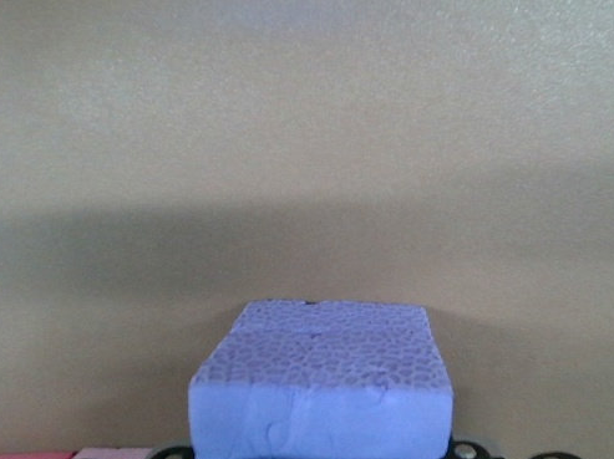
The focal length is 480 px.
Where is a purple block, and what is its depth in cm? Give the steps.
Pixel: (329, 381)
Endpoints: (190, 385), (448, 381)
Size in the image = √((448 - 190)² + (385 - 381)²) = 258 px
True size ≈ 5.5 cm
Depth = focal length × true size / size in the image = 480 × 5.5 / 258 = 10.2 cm
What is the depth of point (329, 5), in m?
0.14
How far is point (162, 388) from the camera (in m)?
0.17
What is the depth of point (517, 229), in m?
0.15
